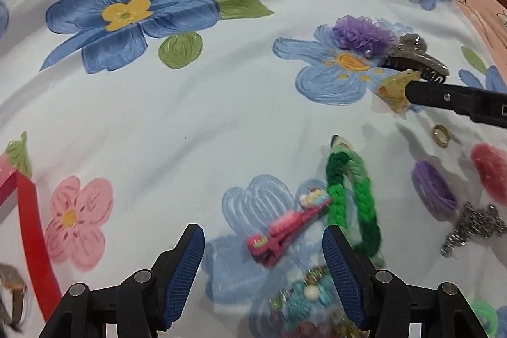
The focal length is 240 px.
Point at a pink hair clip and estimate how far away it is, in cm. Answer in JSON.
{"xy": [269, 248], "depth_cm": 13.1}
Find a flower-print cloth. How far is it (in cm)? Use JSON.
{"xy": [219, 141], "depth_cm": 16.9}
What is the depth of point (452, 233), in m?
0.139
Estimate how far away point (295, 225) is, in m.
0.136
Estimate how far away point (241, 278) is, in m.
0.126
